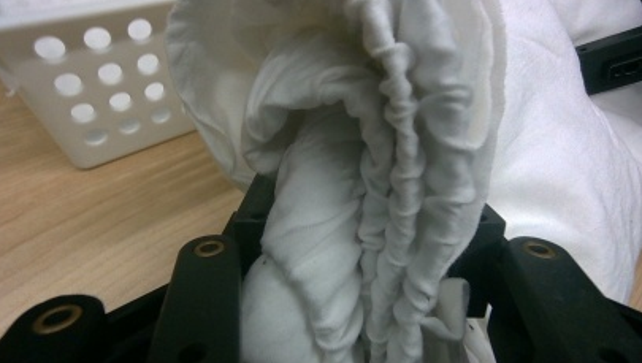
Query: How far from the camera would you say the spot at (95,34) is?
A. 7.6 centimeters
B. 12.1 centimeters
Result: B
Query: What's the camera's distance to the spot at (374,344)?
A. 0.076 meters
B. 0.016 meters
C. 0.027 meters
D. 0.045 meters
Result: A
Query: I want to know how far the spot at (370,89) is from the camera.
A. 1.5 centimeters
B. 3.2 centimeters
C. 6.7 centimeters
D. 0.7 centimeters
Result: C
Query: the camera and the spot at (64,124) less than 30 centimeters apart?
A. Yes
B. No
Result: A
